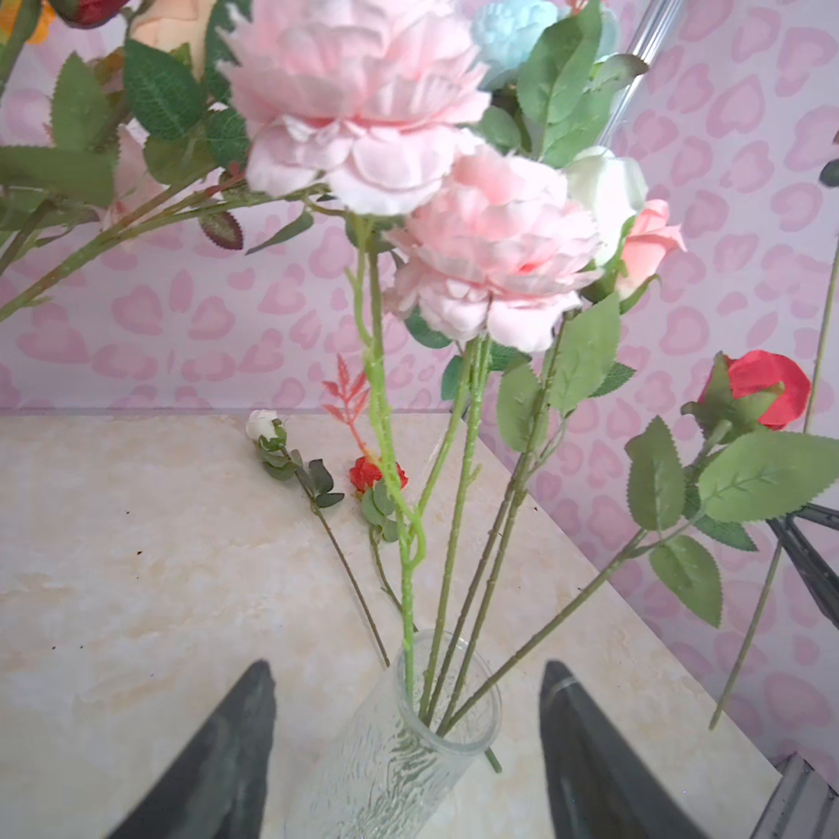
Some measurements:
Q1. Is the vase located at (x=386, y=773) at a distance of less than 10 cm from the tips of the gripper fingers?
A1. no

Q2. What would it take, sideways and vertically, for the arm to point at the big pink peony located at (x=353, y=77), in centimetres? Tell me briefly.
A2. That's 1.0 cm left and 10.6 cm up.

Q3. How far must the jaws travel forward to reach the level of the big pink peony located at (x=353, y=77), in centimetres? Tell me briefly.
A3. 7.4 cm more.

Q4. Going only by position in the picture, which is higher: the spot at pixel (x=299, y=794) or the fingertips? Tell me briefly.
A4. In the picture, the fingertips appear higher than the spot at pixel (x=299, y=794).

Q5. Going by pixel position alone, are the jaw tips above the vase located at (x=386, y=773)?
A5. Yes.

